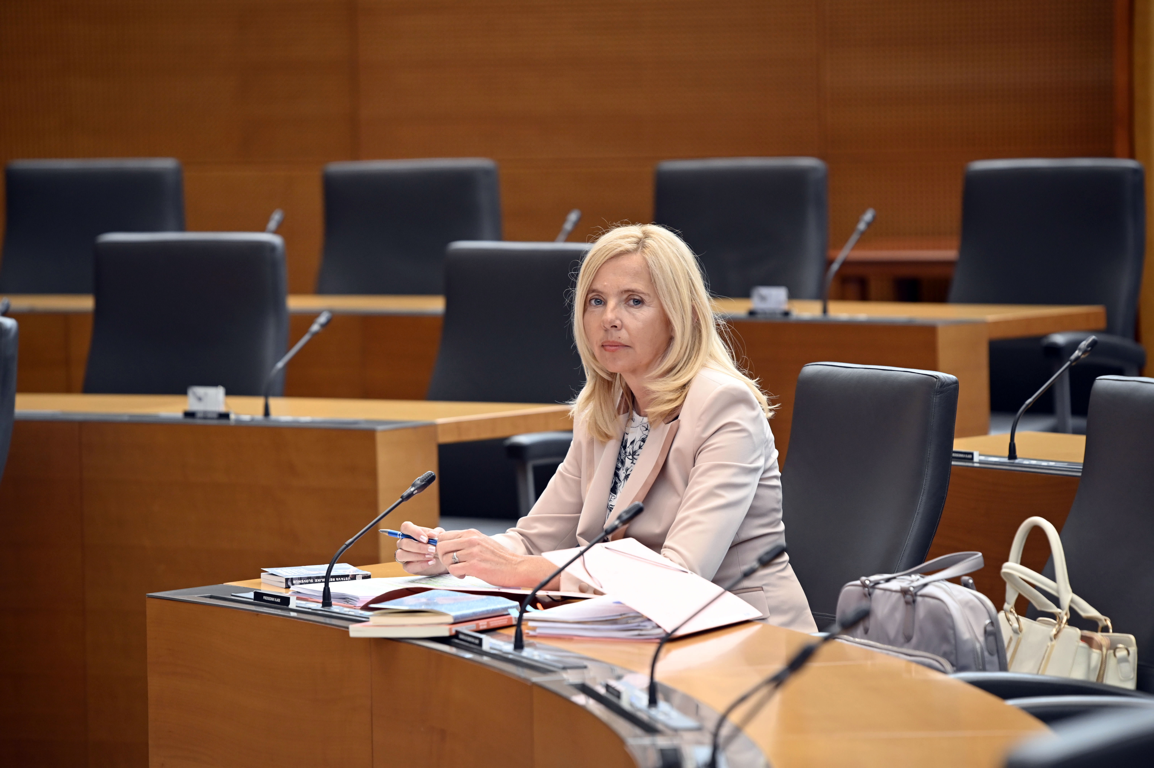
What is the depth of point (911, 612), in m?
9.585
